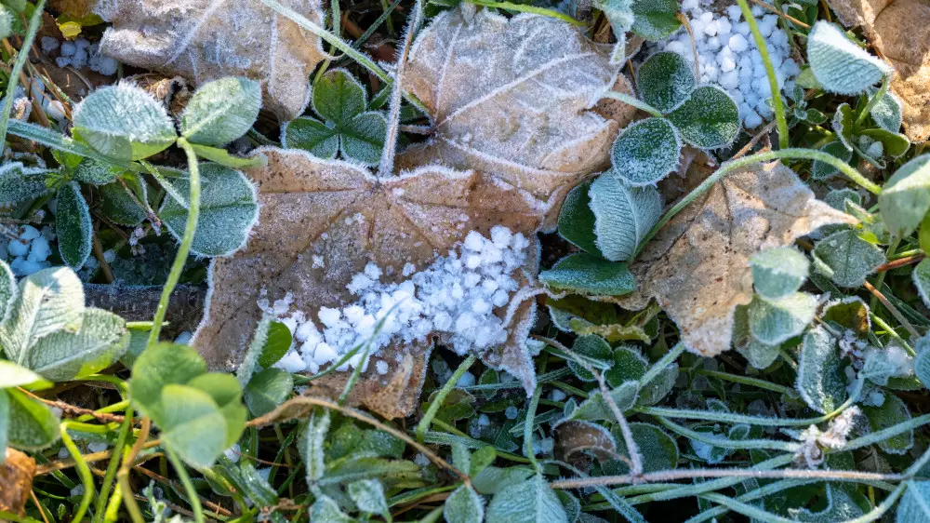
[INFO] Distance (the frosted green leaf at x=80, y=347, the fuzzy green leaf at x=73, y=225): 0.036 metres.
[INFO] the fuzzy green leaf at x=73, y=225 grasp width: 0.009 metres.
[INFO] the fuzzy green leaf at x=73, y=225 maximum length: 0.020 metres.
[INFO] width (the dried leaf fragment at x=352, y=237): 0.075 metres.
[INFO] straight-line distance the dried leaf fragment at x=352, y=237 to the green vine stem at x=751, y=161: 0.091 metres.
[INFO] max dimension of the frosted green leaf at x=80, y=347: 0.022 metres.
